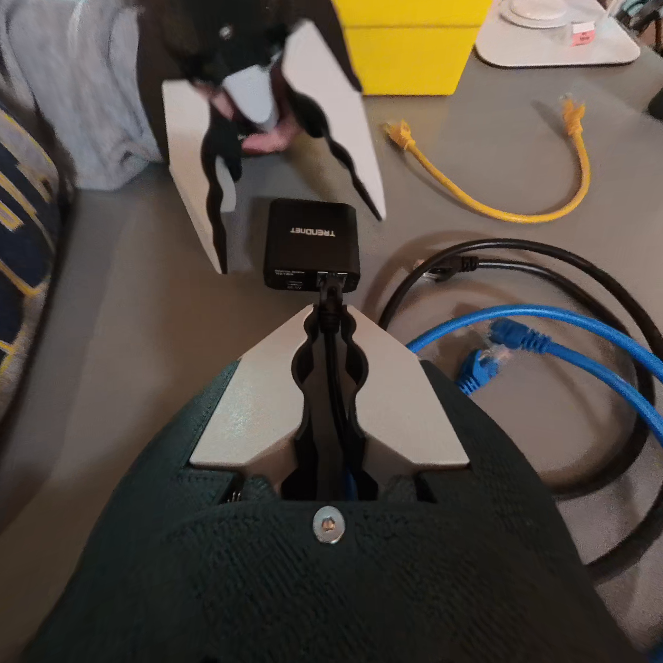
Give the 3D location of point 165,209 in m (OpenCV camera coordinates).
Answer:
(-0.133, -0.098, 0.224)

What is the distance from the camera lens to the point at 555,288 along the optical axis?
18.3cm

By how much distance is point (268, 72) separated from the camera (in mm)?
167

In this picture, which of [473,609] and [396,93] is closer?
[473,609]

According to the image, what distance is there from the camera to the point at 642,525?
0.12 m

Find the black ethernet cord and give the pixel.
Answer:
[331, 323]

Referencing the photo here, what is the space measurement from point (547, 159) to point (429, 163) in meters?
0.11

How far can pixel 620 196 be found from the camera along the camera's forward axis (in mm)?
215

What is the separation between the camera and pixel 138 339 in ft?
0.58

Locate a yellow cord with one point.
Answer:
(506, 215)

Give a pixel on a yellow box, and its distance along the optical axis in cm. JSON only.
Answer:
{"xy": [404, 53], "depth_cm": 24.3}

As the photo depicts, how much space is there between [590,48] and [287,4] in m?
0.37

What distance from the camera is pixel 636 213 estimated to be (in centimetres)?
20.7

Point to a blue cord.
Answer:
(502, 334)

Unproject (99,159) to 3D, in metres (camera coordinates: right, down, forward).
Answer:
(-0.178, -0.132, 0.213)

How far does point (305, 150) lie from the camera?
0.25 meters

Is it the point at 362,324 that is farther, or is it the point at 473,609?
the point at 362,324

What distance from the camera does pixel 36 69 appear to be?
192 mm

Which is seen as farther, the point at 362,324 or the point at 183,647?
the point at 362,324

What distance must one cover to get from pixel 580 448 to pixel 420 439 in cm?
13.2

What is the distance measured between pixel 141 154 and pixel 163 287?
12.1 cm
